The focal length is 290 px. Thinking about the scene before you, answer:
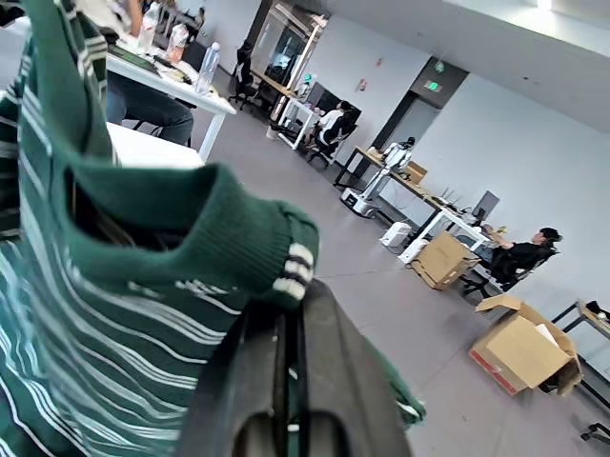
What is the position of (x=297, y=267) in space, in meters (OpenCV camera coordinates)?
(-0.001, 0.004, 0.072)

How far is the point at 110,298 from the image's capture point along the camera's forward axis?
3.82 inches

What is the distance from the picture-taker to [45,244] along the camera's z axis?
4.15 inches

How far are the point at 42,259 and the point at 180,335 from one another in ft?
0.210

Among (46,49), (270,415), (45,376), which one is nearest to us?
(270,415)

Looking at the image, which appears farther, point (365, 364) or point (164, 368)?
point (164, 368)

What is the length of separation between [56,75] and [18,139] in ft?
0.123

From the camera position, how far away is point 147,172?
6.8cm

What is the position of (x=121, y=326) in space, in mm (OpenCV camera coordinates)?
(-63, 27, 101)

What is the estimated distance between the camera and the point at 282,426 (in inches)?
2.31

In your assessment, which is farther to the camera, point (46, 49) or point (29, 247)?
point (29, 247)

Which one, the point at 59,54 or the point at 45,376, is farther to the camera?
the point at 45,376

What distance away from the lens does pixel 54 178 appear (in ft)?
0.292

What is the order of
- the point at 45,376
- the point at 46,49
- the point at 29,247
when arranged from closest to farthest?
the point at 46,49, the point at 29,247, the point at 45,376

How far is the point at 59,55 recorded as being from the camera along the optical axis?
87 mm

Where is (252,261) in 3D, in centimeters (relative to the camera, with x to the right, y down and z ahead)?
(-1.2, 0.3, 6.9)

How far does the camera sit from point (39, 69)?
86 mm

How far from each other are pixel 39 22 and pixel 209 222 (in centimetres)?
8.0

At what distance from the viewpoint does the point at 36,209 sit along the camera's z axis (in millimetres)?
105

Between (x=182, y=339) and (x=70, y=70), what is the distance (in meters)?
0.093

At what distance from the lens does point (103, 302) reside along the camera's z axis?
0.328 ft

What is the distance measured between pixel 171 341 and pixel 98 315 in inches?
1.04

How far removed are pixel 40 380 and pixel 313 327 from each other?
0.232 m
